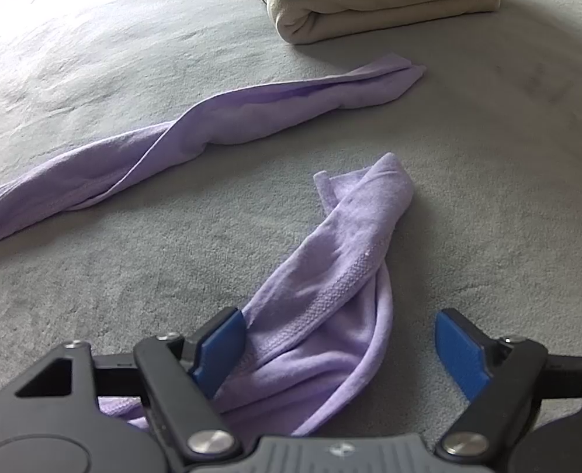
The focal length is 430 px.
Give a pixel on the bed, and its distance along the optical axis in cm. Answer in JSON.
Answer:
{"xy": [541, 187], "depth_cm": 18.6}

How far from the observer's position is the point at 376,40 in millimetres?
306

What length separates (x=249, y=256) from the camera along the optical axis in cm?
19.1

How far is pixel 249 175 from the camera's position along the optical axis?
0.229 m

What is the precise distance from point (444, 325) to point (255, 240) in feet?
0.322

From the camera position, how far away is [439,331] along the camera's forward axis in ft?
0.433

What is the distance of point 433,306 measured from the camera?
16.1 centimetres

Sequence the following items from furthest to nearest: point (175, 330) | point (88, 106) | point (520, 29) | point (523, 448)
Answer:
point (88, 106) > point (520, 29) > point (175, 330) > point (523, 448)

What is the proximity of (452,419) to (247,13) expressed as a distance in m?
0.386

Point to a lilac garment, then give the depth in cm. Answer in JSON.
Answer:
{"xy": [44, 187], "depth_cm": 23.4}

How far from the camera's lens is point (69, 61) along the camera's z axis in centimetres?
40.4

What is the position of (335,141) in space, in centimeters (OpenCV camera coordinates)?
(2.4, -5.2, 23.4)

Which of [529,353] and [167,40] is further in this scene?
[167,40]

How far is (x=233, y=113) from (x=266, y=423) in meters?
0.172

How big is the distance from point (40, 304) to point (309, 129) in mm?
177

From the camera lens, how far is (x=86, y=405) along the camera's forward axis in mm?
67

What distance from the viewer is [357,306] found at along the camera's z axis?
0.527 ft

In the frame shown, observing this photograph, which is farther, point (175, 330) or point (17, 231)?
point (17, 231)

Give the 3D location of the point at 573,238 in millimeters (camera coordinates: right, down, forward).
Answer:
(125, 2, 165)
